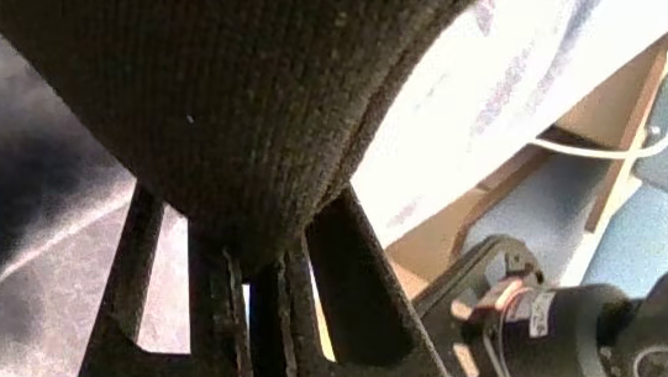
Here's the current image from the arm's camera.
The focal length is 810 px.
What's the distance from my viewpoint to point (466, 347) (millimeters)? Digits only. 575
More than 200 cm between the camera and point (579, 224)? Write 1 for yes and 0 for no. 0
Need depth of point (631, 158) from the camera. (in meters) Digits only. 1.386
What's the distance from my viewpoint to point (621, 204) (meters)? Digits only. 1.561
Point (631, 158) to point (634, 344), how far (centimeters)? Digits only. 92.3
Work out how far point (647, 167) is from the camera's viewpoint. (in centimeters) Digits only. 144.1
